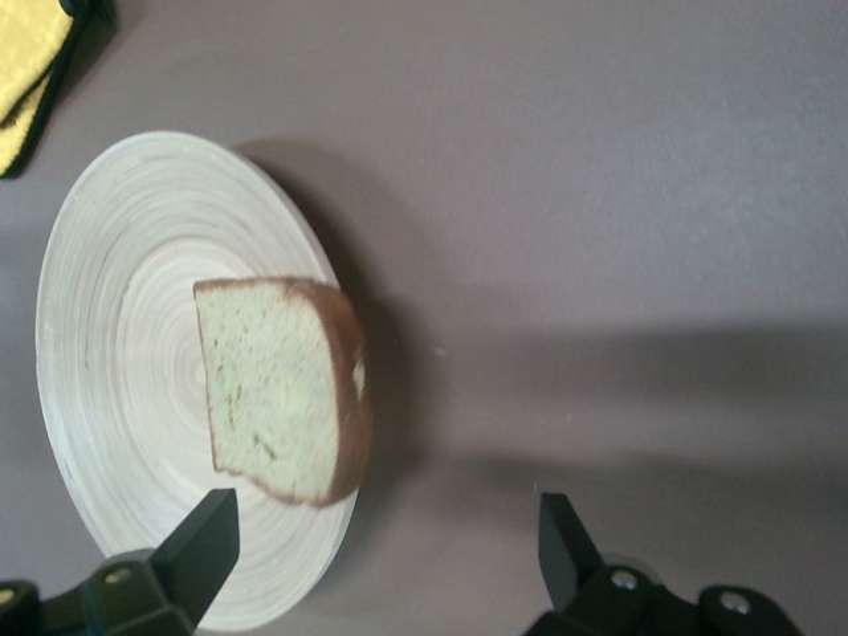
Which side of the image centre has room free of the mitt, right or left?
Right.
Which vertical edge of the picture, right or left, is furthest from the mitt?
Right.
